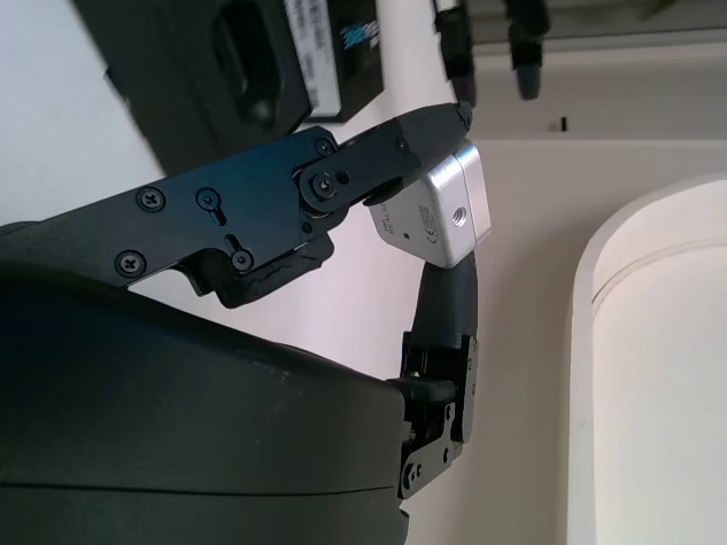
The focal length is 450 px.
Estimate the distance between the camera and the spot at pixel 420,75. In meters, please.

0.605 metres

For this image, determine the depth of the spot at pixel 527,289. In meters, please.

1.044 metres

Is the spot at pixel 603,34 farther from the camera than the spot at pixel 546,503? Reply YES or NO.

YES

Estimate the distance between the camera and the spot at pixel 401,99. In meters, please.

0.538 metres

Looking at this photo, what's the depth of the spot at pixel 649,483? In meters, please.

0.707 metres

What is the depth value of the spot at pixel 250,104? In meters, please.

0.211 metres

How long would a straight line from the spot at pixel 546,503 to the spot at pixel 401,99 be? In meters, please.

0.696 metres

